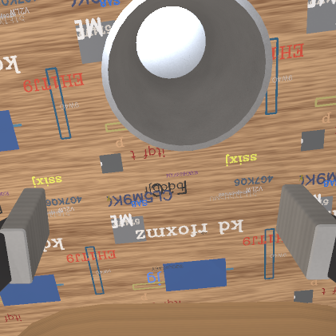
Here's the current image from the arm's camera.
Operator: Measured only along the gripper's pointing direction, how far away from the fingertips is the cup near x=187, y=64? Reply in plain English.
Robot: The along-axis distance from the fingertips to the cup near x=187, y=64 works out to 16.4 cm.
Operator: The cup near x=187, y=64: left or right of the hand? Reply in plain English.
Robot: For alignment with the cup near x=187, y=64, the direction of travel is right.
